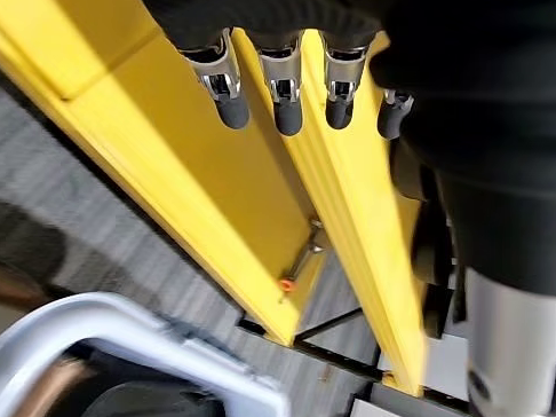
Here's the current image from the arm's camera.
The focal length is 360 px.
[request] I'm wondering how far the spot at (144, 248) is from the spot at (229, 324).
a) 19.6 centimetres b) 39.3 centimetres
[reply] b)
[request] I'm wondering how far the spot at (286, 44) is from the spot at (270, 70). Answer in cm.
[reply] 2.1 centimetres.
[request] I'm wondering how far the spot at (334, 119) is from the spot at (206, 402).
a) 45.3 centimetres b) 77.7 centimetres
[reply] a)
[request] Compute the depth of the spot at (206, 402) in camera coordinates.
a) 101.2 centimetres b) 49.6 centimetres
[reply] b)
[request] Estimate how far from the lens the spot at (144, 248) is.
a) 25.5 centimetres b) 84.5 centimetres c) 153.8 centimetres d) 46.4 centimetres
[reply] b)
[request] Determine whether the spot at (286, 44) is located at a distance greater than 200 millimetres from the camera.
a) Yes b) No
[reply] b)
